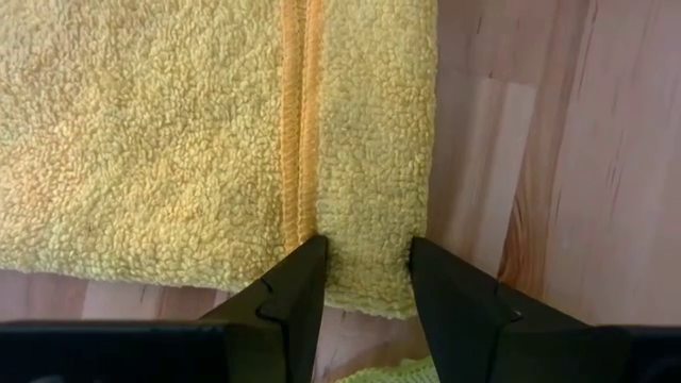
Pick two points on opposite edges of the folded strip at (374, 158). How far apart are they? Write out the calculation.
Real span: about 3.3 cm
Opposite edges: (318, 156), (431, 160)
Span in the image = sqrt((431 - 318)^2 + (160 - 156)^2) = 113 px
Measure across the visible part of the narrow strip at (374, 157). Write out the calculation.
Real span: about 3.3 cm
Opposite edges: (318, 156), (431, 160)
Span in the image = sqrt((431 - 318)^2 + (160 - 156)^2) = 113 px
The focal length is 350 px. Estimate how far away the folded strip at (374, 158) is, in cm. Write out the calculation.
Distance = focal length * real span / span in the image = 350 * 3.3 / 113 = 10.2 cm
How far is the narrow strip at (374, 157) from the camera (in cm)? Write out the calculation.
Distance = focal length * real span / span in the image = 350 * 3.3 / 113 = 10.2 cm
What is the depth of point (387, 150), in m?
0.100
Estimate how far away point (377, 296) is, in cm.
10.1
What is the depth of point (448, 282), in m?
0.077
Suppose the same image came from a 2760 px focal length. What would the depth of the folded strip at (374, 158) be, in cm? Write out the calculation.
Distance = focal length * real span / span in the image = 2760 * 3.3 / 113 = 80.6 cm
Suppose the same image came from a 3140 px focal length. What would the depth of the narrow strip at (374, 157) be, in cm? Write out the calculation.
Distance = focal length * real span / span in the image = 3140 * 3.3 / 113 = 91.7 cm
